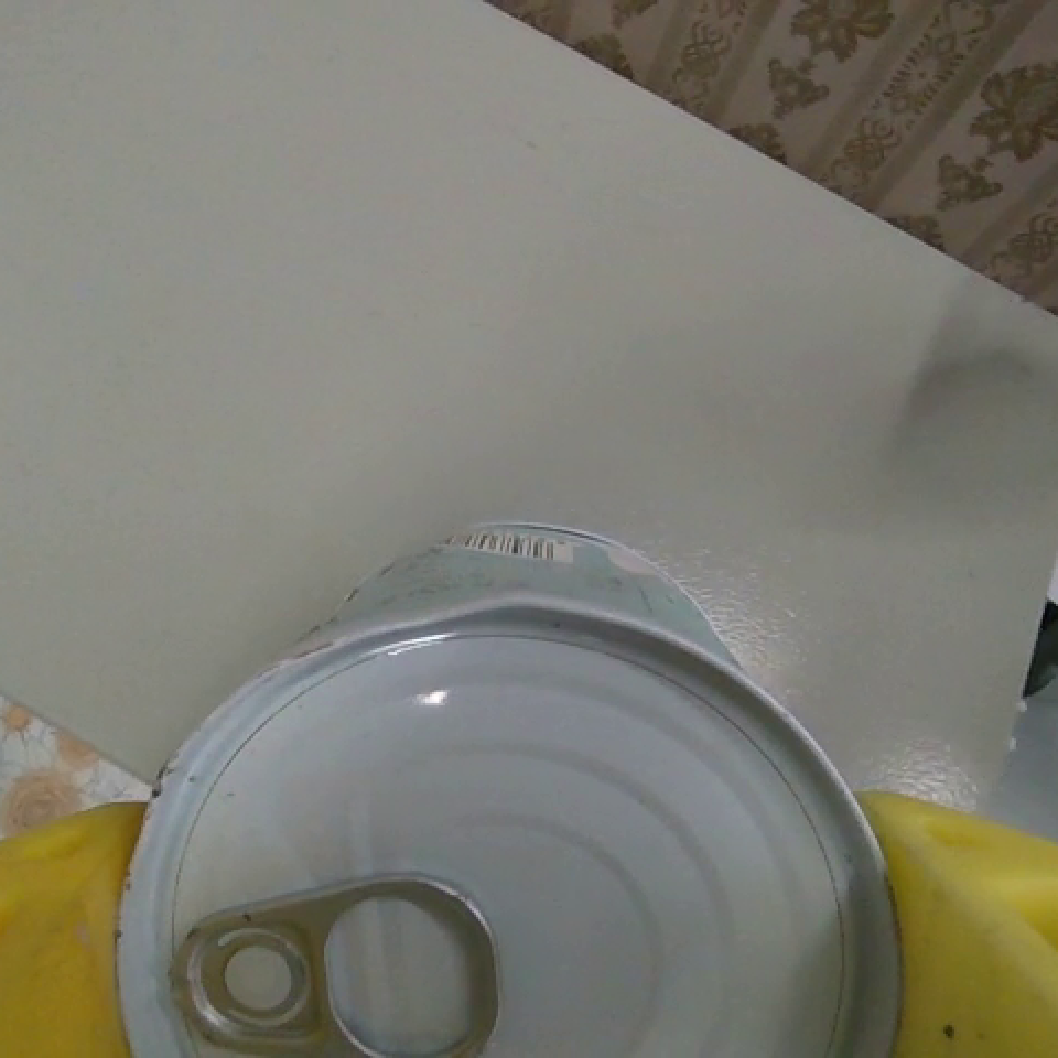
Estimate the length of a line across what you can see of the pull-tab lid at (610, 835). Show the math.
Real size ≈ 6.8 cm
Edge pixels: (142, 835), (867, 835)
Size in the image = 867 − 142 = 725 px
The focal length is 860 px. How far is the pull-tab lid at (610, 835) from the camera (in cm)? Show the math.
Distance = focal length × real size ÷ size in the image = 860 × 6.8 ÷ 725 = 8.1 cm
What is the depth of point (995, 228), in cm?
62.5
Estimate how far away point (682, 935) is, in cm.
8.1
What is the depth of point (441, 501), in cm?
17.7
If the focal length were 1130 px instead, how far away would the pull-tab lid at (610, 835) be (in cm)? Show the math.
Distance = focal length × real size ÷ size in the image = 1130 × 6.8 ÷ 725 = 10.6 cm
